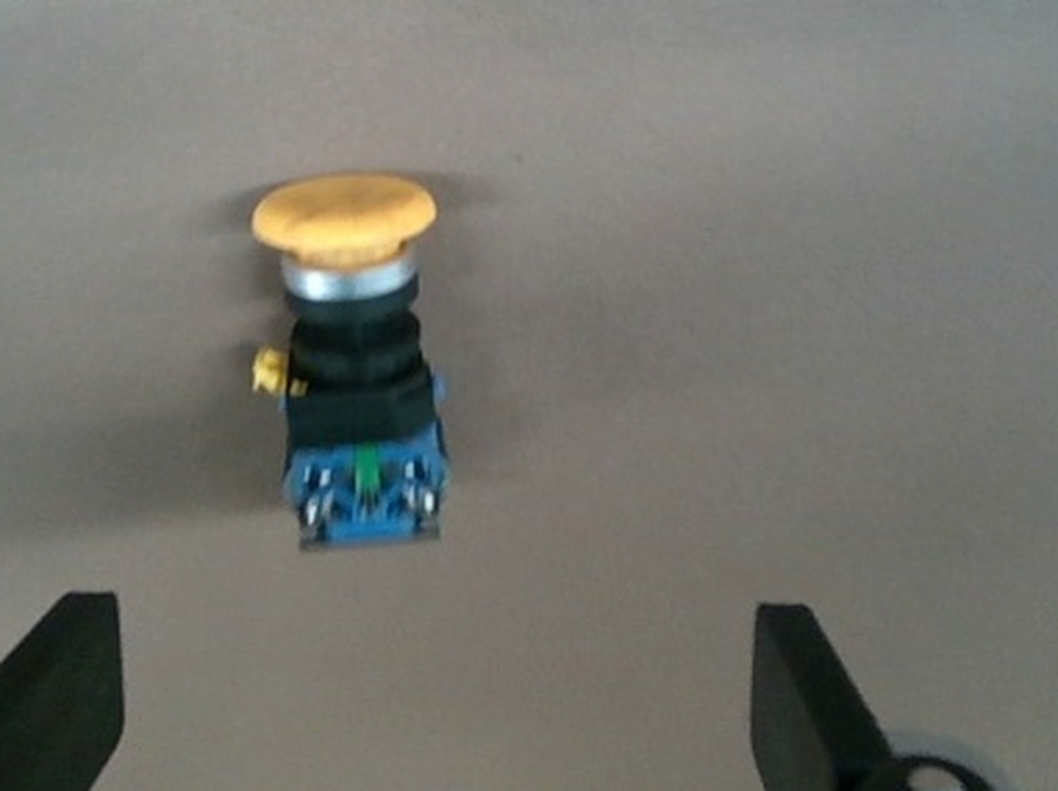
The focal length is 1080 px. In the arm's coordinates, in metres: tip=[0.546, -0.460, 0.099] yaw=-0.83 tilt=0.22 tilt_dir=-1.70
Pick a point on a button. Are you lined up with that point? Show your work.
Button: pixel (351, 387)
Going straight down, the gripper lands at: (409, 452)
Gap right in the image ~ -0.011 m
Gap up in the image ~ 0.016 m
Image right, in the arm's axes = (cos(yaw), sin(yaw)) = (cos(-0.83), sin(-0.83)) = (0.675, -0.738)
Image up, in the arm's axes = (-sin(yaw), cos(yaw)) = (0.738, 0.675)
Move = gap right * image right + gap up * image up = -0.011 * (0.675, -0.738) + 0.016 * (0.738, 0.675) = (0.004, 0.019) m
Goal = tip + move = (0.546, -0.460) + (0.004, 0.019) = (0.550, -0.441) m
Distance to move = sqrt(0.004**2 + 0.019**2) = 0.019 m
Lined up (within 0.02 m)? 0.019 < 0.02, so yes
